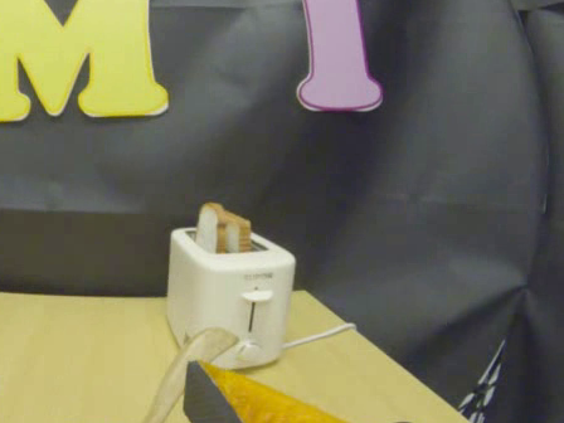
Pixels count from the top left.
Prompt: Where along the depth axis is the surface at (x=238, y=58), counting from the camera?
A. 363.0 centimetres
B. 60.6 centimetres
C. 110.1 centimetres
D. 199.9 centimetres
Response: B.

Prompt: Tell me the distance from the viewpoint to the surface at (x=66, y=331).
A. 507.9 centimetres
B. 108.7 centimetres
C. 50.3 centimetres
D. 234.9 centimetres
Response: C.

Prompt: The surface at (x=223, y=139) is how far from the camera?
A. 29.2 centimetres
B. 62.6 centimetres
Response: B.

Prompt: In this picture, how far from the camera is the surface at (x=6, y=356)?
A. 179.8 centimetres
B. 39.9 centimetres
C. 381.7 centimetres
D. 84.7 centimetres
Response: B.

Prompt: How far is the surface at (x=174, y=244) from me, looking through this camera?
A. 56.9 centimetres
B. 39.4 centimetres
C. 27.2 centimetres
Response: A.

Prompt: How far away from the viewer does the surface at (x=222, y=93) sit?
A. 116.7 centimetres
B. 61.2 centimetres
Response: B.

